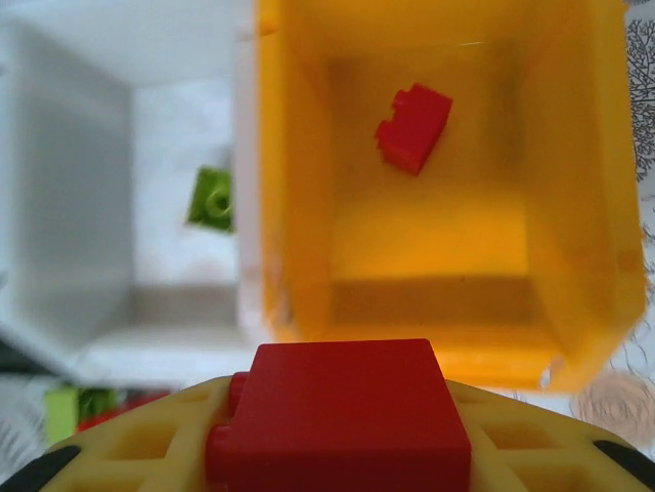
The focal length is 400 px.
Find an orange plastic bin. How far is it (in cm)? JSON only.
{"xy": [501, 255], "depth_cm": 19.8}
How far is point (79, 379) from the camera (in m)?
0.206
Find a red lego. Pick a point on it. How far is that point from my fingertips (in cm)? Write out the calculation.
Where the fingertips would meet: at (335, 398), depth ≈ 9.3 cm
Red lego: at (407, 137), depth ≈ 17.7 cm
Forward = object depth - fingertip depth = 17.7 - 9.3 = 8.4 cm
Right of the fingertips ≈ 3.3 cm
Down from the fingertips ≈ -8.3 cm
Distance = √(forward² + right² + down²) = √(8.4² + 3.3² + (-8.3)²) = 12.3 cm
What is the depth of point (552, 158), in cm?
16.0
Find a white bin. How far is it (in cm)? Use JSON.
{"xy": [121, 294], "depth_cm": 22.6}
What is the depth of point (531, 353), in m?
0.158
